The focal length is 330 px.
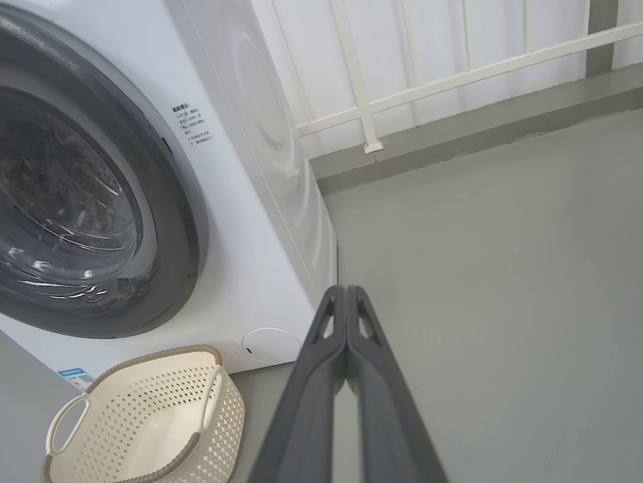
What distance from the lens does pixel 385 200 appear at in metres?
0.995

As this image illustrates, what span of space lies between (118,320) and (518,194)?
866mm

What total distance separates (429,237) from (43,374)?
1074 mm

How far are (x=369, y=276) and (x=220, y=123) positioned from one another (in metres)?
0.476

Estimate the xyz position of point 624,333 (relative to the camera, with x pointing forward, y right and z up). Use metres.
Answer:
(0.436, 0.430, -0.130)

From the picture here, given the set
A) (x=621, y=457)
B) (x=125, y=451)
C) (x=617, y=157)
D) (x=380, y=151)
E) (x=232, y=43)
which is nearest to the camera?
(x=621, y=457)

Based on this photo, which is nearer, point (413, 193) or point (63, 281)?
point (63, 281)

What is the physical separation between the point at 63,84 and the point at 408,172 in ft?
3.115

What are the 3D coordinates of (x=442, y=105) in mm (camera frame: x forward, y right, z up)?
(1120, 420, 471)

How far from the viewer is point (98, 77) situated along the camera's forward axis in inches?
12.52

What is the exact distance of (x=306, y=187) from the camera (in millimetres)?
638

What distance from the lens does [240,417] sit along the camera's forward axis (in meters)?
0.535

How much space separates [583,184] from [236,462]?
896mm

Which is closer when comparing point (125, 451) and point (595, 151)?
point (125, 451)

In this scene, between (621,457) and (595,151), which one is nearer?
(621,457)

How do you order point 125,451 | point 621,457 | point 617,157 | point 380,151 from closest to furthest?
1. point 621,457
2. point 125,451
3. point 617,157
4. point 380,151

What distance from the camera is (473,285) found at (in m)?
0.608

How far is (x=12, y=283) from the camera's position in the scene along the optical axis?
1.662 ft

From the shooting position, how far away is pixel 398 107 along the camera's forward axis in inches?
45.03

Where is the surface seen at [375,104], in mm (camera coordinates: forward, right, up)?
(1068, 177, 446)

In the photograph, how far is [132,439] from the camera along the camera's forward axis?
615 millimetres

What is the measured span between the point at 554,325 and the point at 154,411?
73.1 centimetres

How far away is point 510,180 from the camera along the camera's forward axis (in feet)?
2.741
